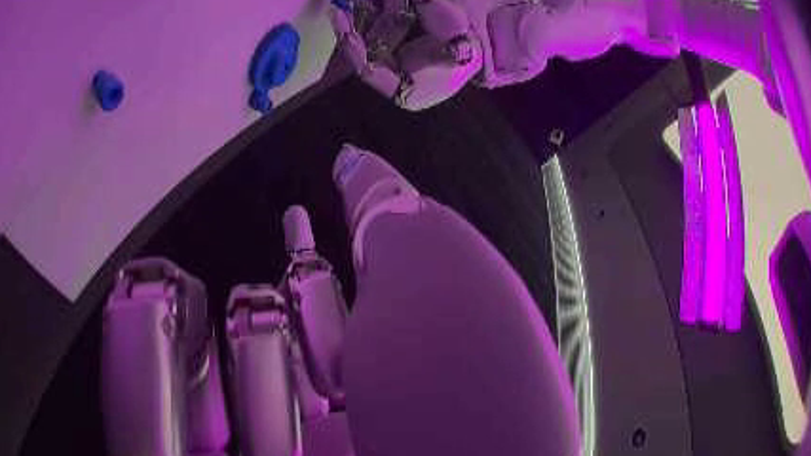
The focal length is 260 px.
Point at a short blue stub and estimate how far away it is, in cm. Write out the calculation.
Pixel: (272, 61)
Edge pixels: (251, 106), (291, 26)
Span in the image = √((291 − 251)² + (106 − 26)²) = 89 px
Actual span ≈ 7.7 cm
Depth = focal length × actual span ÷ span in the image = 260 × 7.7 ÷ 89 = 22.5 cm
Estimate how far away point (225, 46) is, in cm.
15.2
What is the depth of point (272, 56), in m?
0.198
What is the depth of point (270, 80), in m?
0.218
